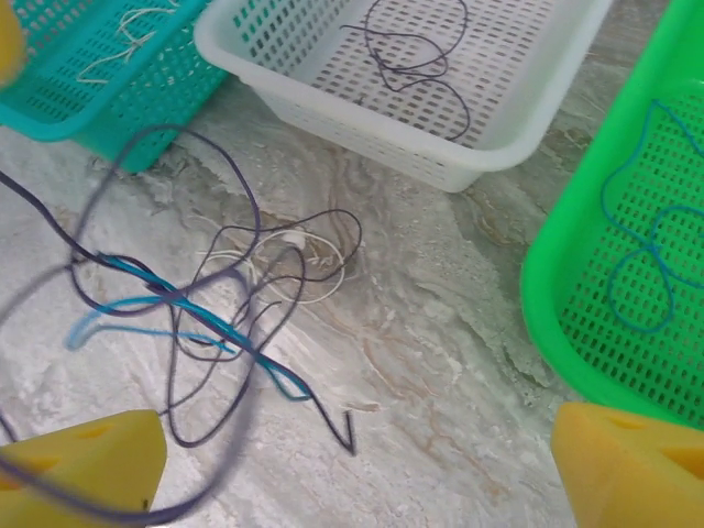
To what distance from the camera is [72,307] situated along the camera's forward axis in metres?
0.35

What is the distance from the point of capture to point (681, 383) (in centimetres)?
29.6

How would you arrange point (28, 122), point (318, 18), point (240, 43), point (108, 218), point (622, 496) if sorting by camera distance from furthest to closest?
point (318, 18) > point (108, 218) > point (240, 43) > point (28, 122) > point (622, 496)

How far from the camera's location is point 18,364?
1.115ft

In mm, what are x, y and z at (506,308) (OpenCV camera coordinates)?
(118, 34, 330)

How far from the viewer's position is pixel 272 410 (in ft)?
1.03

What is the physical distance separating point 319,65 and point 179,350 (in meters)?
0.30

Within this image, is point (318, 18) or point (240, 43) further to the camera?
point (318, 18)

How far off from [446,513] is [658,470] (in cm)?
25.7

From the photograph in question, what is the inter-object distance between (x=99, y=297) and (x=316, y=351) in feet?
0.62

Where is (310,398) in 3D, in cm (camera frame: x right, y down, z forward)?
(-3.1, 9.9, 31.5)

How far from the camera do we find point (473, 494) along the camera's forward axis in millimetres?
285

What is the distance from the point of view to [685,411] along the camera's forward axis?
28.9 centimetres

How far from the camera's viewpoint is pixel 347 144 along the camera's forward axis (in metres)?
0.37

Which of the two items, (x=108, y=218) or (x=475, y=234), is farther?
(x=108, y=218)

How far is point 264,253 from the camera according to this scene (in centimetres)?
36.1

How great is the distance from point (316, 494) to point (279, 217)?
0.22 metres
